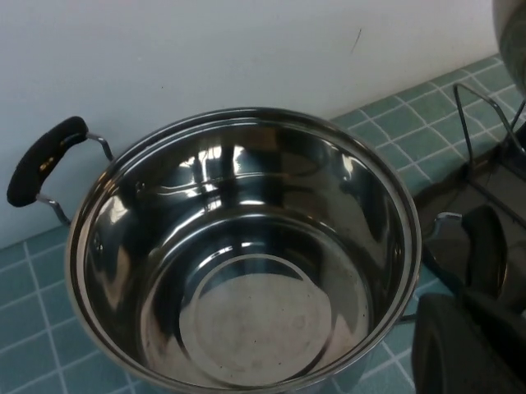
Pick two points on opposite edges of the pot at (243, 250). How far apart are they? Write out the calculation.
True span ≈ 23.2 cm
Edges: (66, 260), (420, 242)
Apparent span = √((420 − 66)² + (260 − 242)²) = 354 px
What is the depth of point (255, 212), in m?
0.479
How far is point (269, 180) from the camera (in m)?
0.455
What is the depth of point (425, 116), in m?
0.606
